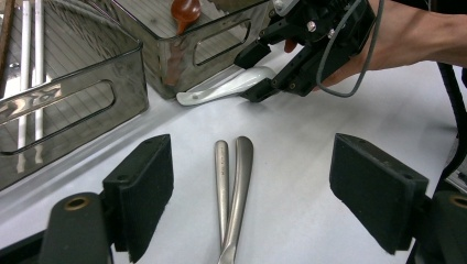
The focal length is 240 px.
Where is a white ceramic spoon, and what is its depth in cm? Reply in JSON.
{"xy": [251, 76], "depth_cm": 27.4}
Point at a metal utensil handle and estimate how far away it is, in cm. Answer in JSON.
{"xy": [220, 147], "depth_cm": 23.4}
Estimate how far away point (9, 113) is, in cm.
14.5
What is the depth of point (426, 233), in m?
0.062
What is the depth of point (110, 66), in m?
0.176
